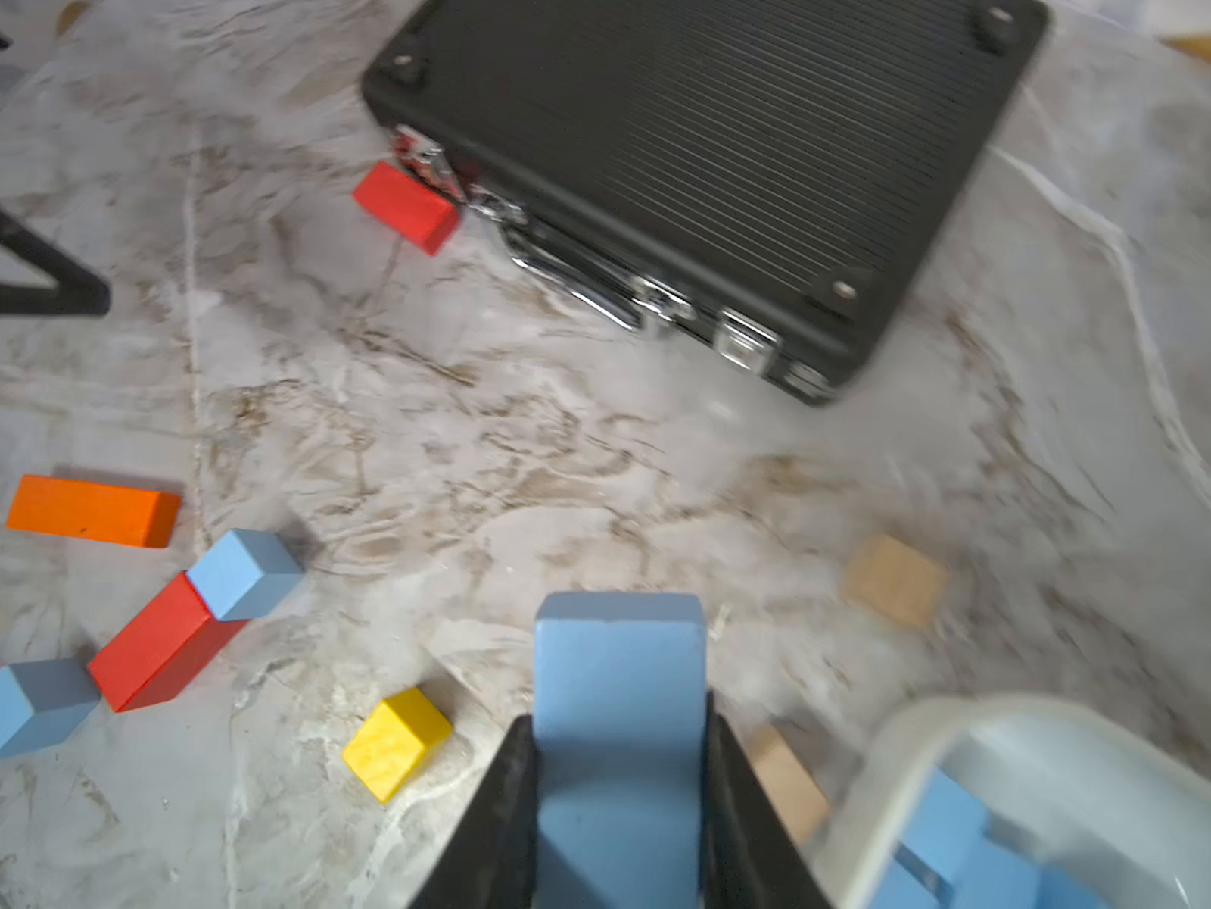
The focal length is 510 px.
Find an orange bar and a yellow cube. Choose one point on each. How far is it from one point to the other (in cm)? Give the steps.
Orange bar: at (57, 506), depth: about 28.3 cm
Yellow cube: at (406, 724), depth: about 22.6 cm
Difference across the image: about 23.4 cm
Depth difference = 28.3 - 22.6 = 5.7 cm
Distance = sqrt(difference across the image^2 + depth difference^2) = sqrt(23.4^2 + 5.7^2) = 24.1 cm
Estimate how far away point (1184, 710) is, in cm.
22.5
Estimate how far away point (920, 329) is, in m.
0.275
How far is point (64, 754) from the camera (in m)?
0.266
